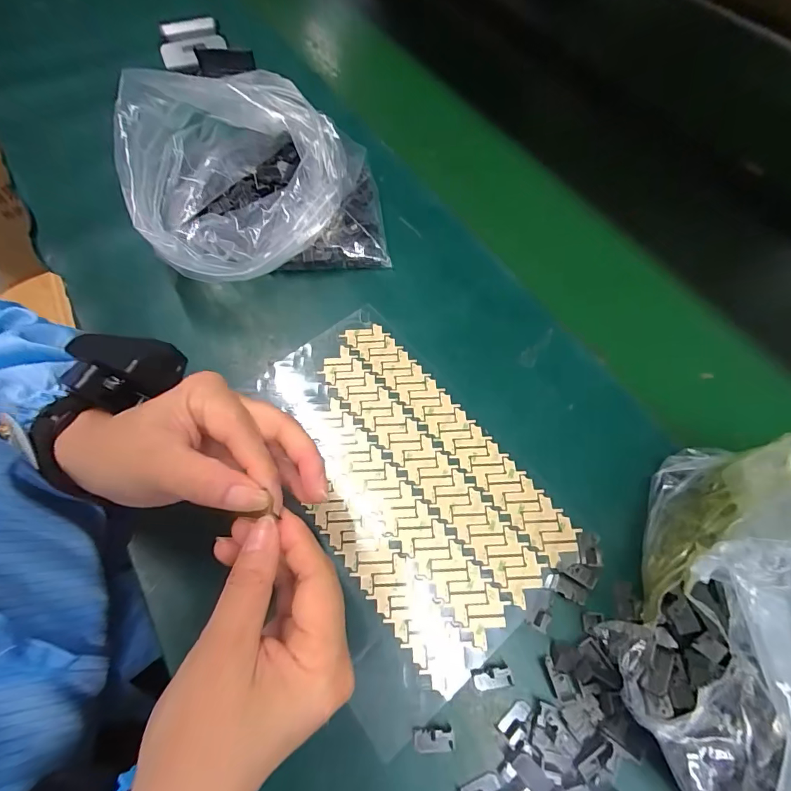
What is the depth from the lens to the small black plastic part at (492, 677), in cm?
23.2
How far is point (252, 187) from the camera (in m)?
0.293
